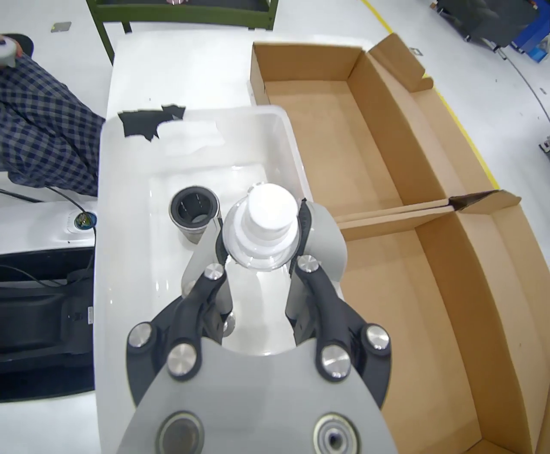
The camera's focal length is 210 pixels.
What depth would a depth sensor at the camera report for the cardboard box @ x=325, y=141?
[A] 10.3 cm
[B] 5.6 cm
[C] 19.1 cm
[D] 35.2 cm

[D]

the surface at x=121, y=125 further than 10 cm from cam
[A] Yes
[B] No

[A]

How much distance separates the camera from the surface at x=137, y=159?
[A] 12.9 cm
[B] 25.2 cm

[B]

Could you estimate how far the surface at x=236, y=330 is from the camera?
[A] 24.1 cm
[B] 12.6 cm

[A]

please estimate depth for the surface at x=395, y=285
[A] 28.1 cm
[B] 52.3 cm
[C] 15.1 cm
[D] 8.1 cm

[A]

Now determine: the surface at x=87, y=239 or the surface at x=482, y=180, which is farther from the camera?
[A] the surface at x=482, y=180
[B] the surface at x=87, y=239

[B]

what depth is the surface at x=312, y=179 at
[A] 47.6 cm
[B] 21.6 cm
[C] 70.8 cm
[D] 32.0 cm

[D]

